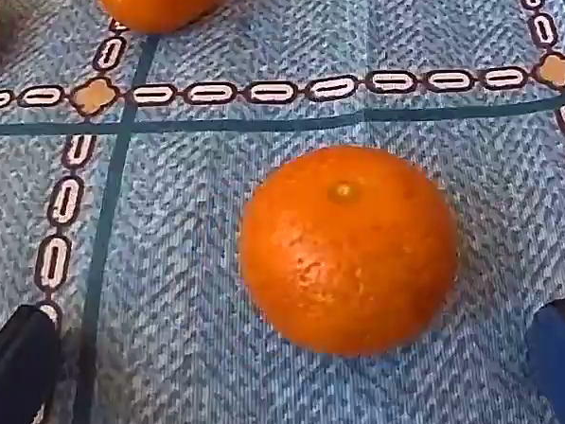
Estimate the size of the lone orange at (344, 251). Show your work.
Actual size ≈ 3.8 cm
Edge pixels: (238, 251), (459, 251)
Size in the image = 459 - 238 = 221 px
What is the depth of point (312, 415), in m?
0.102
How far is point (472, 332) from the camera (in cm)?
11.0
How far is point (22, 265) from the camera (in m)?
0.120
